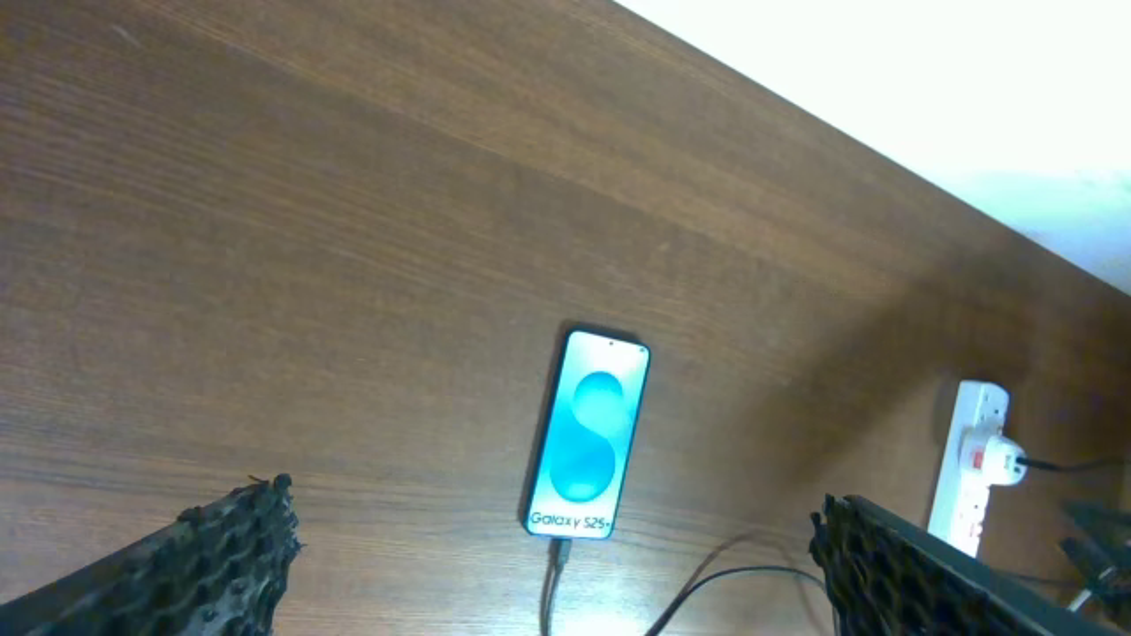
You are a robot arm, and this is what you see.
A ruler laid along the phone would read about 15.6 cm.
